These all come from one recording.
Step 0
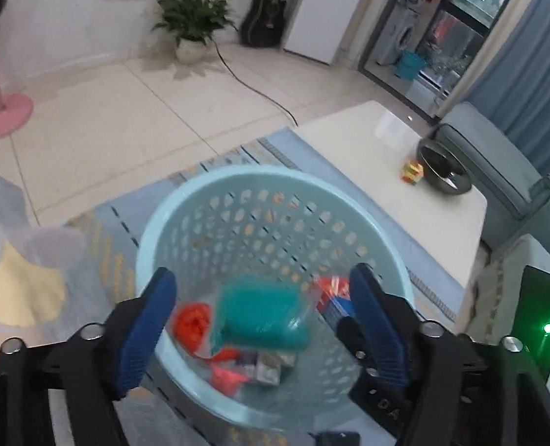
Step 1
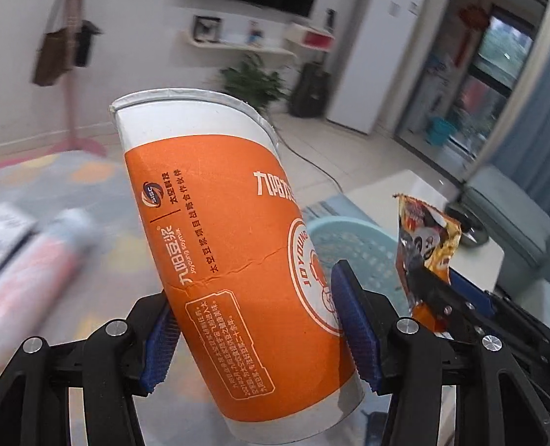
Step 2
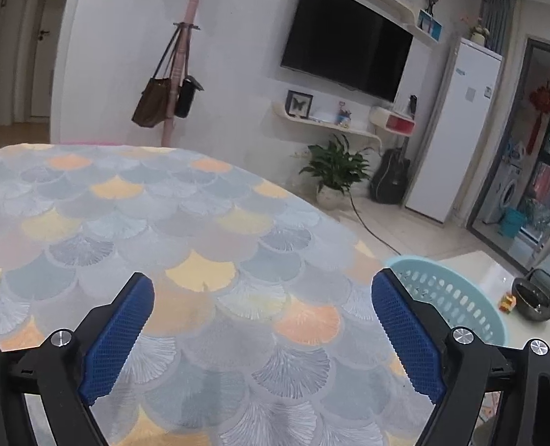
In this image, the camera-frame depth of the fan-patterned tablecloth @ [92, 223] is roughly 23.6 cm.
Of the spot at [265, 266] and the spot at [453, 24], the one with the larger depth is the spot at [453, 24].
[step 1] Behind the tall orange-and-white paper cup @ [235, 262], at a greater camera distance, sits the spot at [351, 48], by 215.2 cm.
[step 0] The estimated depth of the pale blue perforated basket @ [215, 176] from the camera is 29.4 cm.
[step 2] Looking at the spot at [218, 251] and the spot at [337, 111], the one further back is the spot at [337, 111].
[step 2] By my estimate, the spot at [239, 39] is 152.3 cm from the camera.
